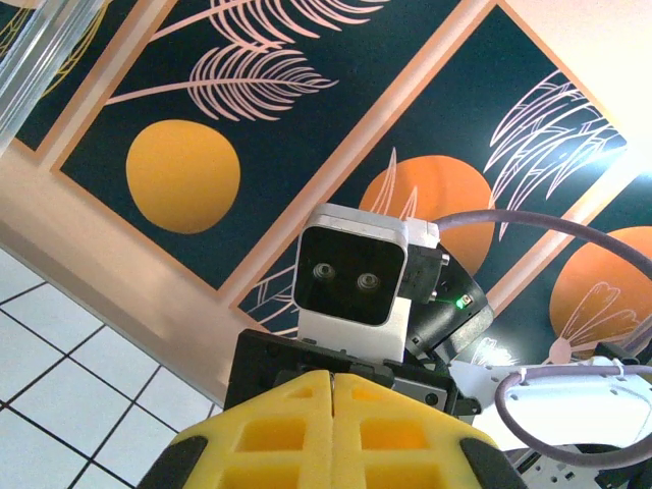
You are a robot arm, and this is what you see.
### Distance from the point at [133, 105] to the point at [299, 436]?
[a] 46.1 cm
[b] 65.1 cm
b

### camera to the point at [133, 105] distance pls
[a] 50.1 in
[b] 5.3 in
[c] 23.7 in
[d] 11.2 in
c

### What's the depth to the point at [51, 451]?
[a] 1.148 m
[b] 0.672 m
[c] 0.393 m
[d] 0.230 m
c

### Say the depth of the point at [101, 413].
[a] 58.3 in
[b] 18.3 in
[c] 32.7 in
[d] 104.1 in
b

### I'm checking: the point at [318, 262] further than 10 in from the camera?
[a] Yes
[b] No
b

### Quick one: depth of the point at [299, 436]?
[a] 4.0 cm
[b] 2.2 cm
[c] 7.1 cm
c

